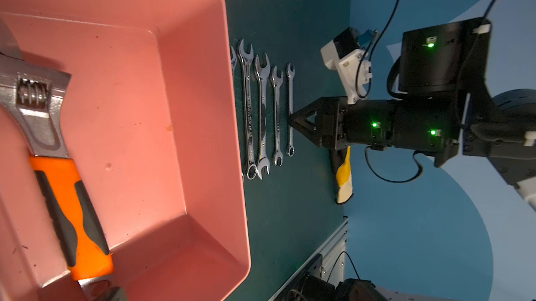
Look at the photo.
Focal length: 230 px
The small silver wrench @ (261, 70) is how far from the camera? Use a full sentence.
From the viewpoint of this photo, the small silver wrench @ (261, 70) is 0.332 metres away.

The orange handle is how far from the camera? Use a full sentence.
From the viewpoint of this photo, the orange handle is 0.170 metres away.

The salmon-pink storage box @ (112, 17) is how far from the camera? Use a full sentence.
From the viewpoint of this photo, the salmon-pink storage box is 0.175 metres away.

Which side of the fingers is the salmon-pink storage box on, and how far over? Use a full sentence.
The left-right offset of the salmon-pink storage box with respect to the end effector is 0.098 metres left.

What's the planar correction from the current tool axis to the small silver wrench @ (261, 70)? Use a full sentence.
The in-plane displacement from the gripper axis to the small silver wrench @ (261, 70) amounts to 0.029 metres right and 0.030 metres up.

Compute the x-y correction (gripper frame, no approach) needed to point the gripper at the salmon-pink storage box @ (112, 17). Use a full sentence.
The alignment correction needed for the salmon-pink storage box @ (112, 17) in the tool frame is 0.098 metres left and 0.091 metres up.

